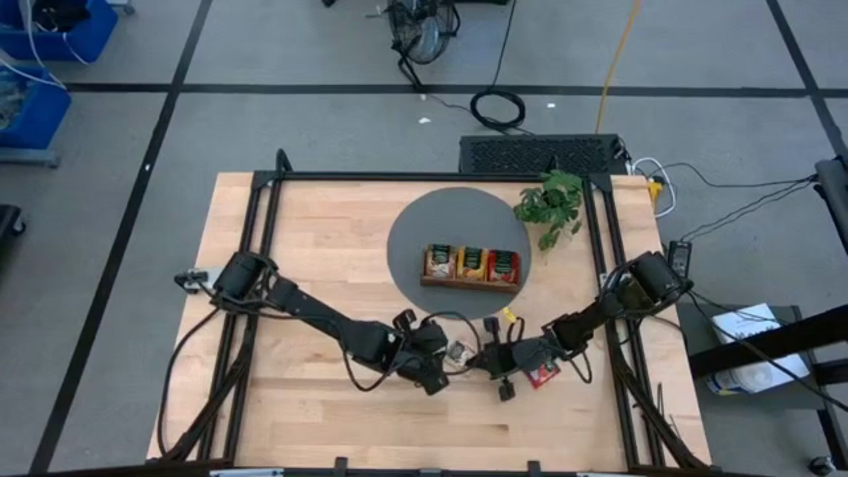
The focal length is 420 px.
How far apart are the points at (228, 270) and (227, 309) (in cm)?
27.4
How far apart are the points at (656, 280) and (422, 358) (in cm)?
40.2
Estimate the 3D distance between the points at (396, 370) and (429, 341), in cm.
10.2
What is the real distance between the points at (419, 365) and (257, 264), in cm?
32.5
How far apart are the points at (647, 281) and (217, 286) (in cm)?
68.4
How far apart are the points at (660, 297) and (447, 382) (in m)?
0.423
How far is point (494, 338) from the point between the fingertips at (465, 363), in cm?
9.5
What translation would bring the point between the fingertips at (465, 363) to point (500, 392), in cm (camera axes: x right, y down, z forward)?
6.6, 3.9, -7.9
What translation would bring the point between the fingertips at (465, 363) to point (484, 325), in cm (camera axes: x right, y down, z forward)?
3.8, -9.7, -3.8
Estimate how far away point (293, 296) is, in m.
0.679
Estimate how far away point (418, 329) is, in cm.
85.9
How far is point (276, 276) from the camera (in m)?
0.682
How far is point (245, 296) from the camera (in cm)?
69.1
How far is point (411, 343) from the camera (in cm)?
84.5
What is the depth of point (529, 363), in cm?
81.5
